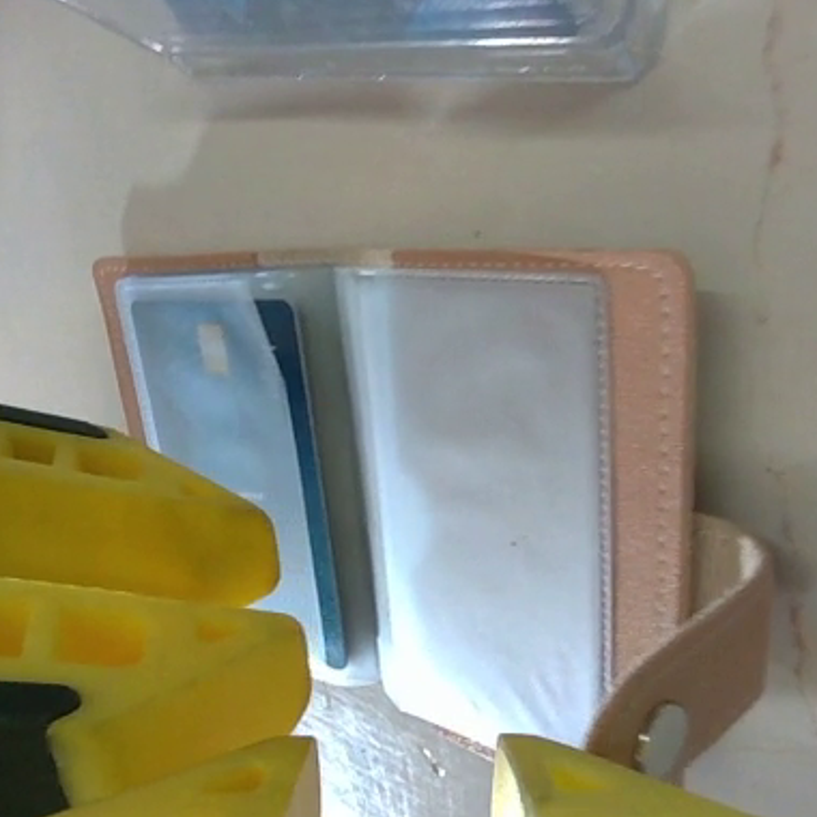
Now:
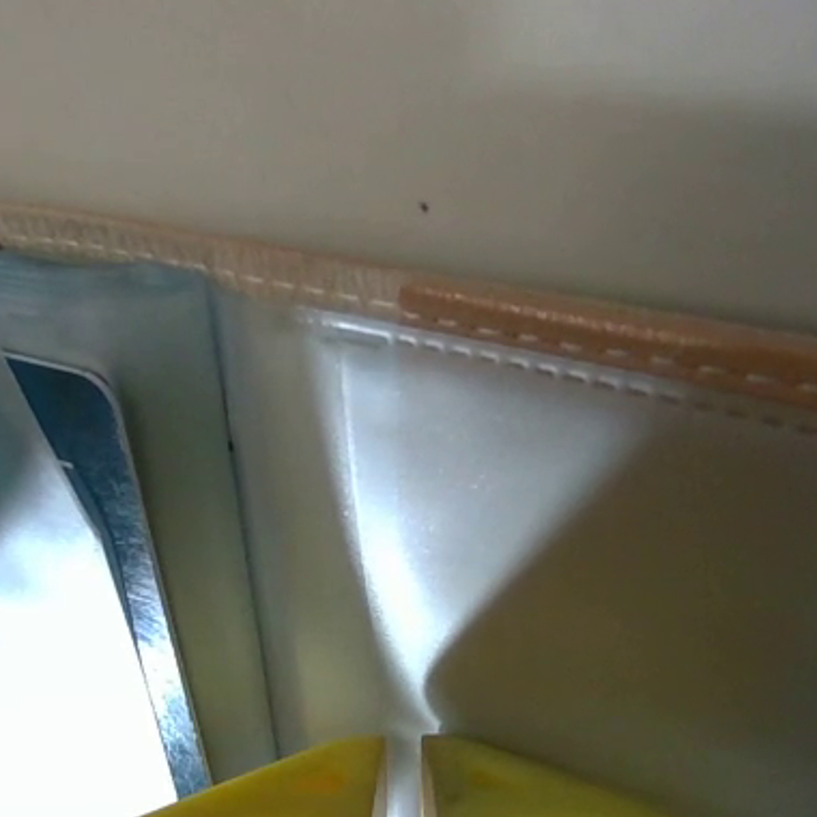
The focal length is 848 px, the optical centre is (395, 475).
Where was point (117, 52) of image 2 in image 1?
[368, 173]
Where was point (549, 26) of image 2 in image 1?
[529, 154]
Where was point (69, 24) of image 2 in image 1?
[350, 163]
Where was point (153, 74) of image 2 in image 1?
[382, 181]
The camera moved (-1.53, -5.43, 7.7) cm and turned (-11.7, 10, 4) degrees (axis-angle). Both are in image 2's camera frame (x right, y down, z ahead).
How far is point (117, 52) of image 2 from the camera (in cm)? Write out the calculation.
Same point in image 1: (368, 173)
Lens distortion: small
Without the rotation = (368, 173) rotated by (11.7, -10, -4) degrees = (176, -43)
Disparity in y = -43 - 52 = -95 px
Pixels from centre = -43 - 475 = -518 px
Depth = (focal length · move down - pixels from centre · move ahead) / disparity = (848 · (-5.43) - (-518) · 7.7) / (-95) = (-4604.64 - (-3988.6)) / (-95) = -616.04 / (-95) = 6.5 cm
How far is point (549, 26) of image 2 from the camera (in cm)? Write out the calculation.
Same point in image 1: (529, 154)
Lens distortion: small
Without the rotation = (529, 154) rotated by (11.7, -10, -4) degrees = (355, -64)
Disparity in x = 355 - 549 = -194 px
Pixels from centre = 355 - 395 = -40 px
Depth = (focal length · move right - pixels from centre · move ahead) / disparity = (848 · (-1.53) - (-40) · 7.7) / (-194) = (-1297.44 - (-308)) / (-194) = -989.44 / (-194) = 5.1 cm
